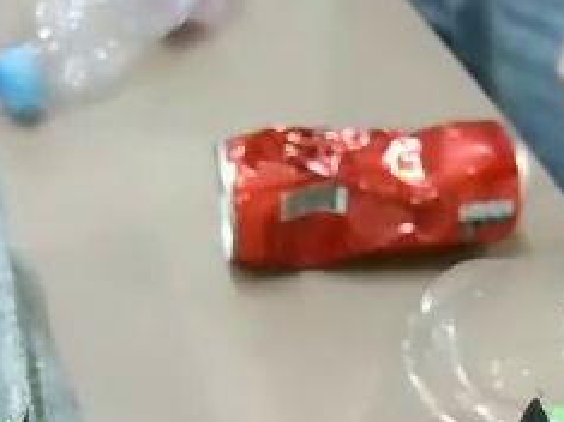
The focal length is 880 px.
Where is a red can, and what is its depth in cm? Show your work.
Position in the image: (370, 193)
Opposite edges: (222, 201), (519, 190)
Span in pixels = √((519 - 222)² + (201 - 190)²) = 297 px
Physical span ≈ 12.1 cm
Distance from the camera = focal length · physical span / span in pixels = 880 · 12.1 / 297 = 35.9 cm
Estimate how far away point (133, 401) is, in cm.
32.2
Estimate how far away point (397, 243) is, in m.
0.353
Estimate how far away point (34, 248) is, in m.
0.383
